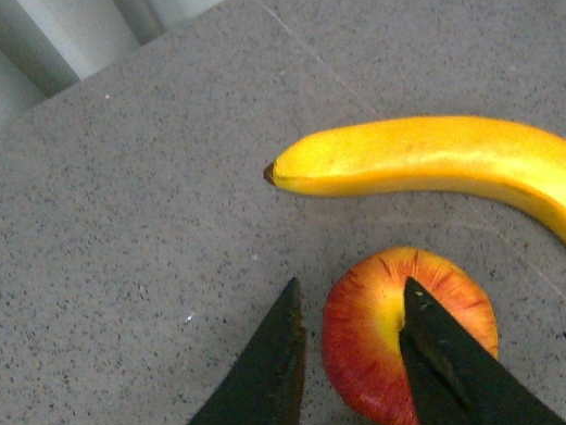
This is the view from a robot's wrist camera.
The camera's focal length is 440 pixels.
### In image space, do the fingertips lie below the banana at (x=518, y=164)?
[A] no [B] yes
[B] yes

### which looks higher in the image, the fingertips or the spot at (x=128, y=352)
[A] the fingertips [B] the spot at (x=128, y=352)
[A] the fingertips

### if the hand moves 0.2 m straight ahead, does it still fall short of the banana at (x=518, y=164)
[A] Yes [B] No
[B] No

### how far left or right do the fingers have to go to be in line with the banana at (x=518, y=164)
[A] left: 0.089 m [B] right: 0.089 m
[B] right: 0.089 m

